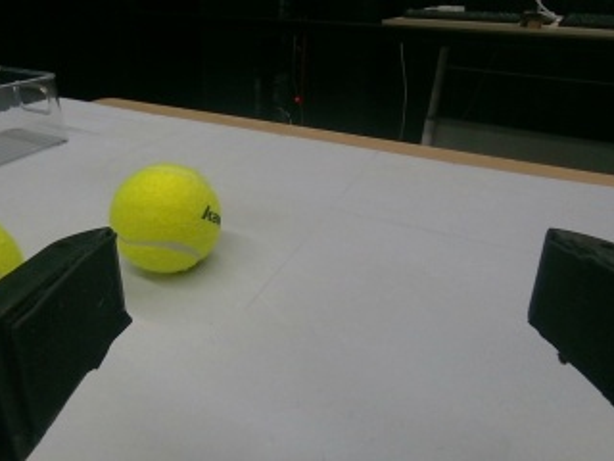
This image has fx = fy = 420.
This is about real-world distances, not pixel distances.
distance the spot at pixel (428, 85) to the spot at pixel (183, 129):
125.2 centimeters.
camera range to the spot at pixel (540, 75):
139.7 centimeters.
the spot at pixel (29, 72) depth value:
42.9 centimeters.
